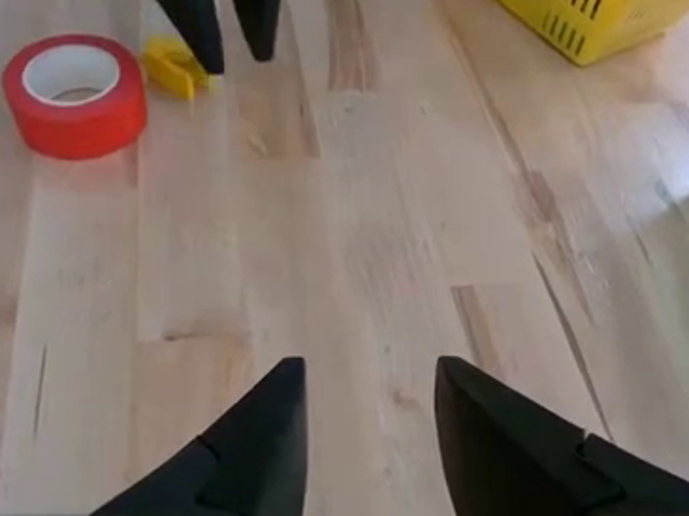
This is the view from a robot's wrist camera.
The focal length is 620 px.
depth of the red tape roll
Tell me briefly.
The red tape roll sits about 29.3cm away.
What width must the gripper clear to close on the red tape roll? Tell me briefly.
Probably around 5.8cm.
